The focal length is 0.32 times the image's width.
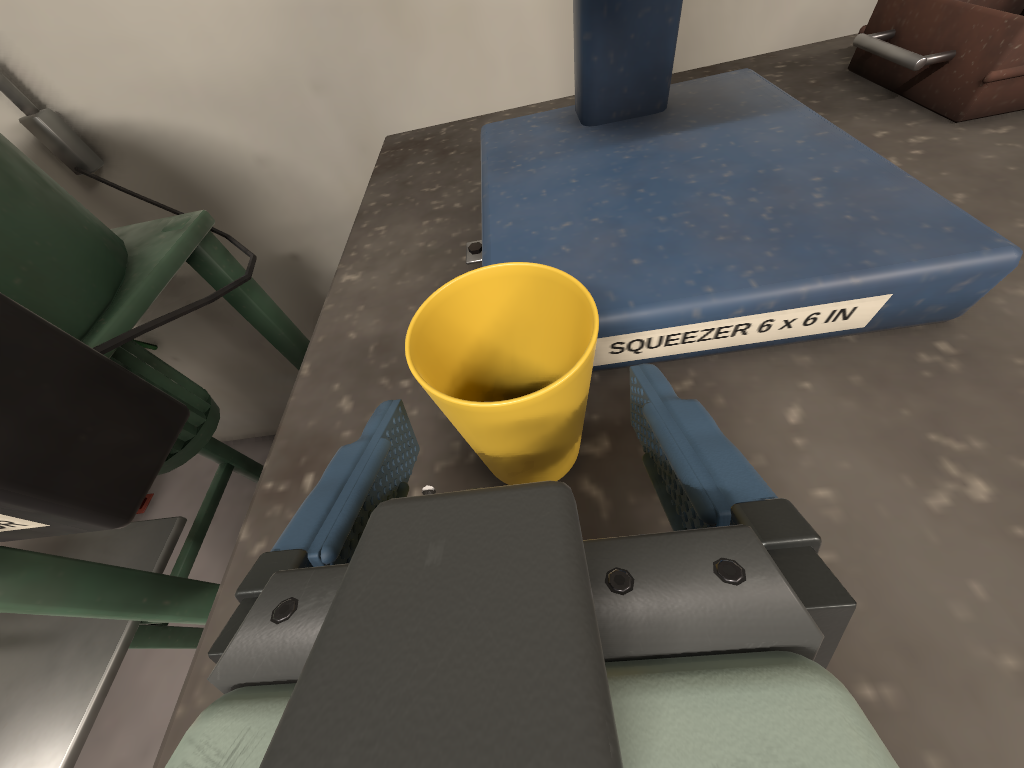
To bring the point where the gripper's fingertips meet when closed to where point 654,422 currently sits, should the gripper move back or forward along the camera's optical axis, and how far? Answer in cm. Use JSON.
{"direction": "back", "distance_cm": 4.4}

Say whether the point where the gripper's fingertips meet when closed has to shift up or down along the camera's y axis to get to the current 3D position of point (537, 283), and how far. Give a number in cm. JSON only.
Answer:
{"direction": "up", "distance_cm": 5.6}

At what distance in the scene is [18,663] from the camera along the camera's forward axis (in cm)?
43.2

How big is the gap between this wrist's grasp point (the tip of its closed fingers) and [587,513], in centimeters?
7.4

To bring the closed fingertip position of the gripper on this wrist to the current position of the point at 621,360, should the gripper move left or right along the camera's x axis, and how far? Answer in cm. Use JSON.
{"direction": "right", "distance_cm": 6.5}

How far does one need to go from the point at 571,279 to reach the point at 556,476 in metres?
0.102

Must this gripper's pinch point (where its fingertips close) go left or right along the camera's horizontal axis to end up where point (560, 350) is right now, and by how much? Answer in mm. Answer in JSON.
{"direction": "right", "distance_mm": 22}

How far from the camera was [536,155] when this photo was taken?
326 mm

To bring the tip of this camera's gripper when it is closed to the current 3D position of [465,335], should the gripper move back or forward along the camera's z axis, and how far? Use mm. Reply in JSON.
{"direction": "forward", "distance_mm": 20}

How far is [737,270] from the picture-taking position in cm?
20.3

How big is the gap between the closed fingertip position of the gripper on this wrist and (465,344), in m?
0.046

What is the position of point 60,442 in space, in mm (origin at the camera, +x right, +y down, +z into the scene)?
(-272, 35, 220)

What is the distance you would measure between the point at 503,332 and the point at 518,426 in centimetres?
7.0

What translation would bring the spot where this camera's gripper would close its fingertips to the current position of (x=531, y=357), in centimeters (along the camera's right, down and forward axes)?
(0.8, -2.6, 4.2)

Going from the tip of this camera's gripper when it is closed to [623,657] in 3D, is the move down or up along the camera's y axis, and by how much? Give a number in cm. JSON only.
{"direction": "down", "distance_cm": 2.9}

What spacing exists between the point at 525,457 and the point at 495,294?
75mm

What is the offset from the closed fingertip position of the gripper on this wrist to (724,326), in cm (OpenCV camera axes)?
(11.7, -4.4, 4.8)

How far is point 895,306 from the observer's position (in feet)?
0.659

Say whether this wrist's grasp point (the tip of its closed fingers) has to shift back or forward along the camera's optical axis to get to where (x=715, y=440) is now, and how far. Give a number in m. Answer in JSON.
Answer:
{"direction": "back", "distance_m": 0.057}

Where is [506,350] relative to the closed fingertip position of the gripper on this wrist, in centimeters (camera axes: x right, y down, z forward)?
(-0.5, -2.9, 3.9)
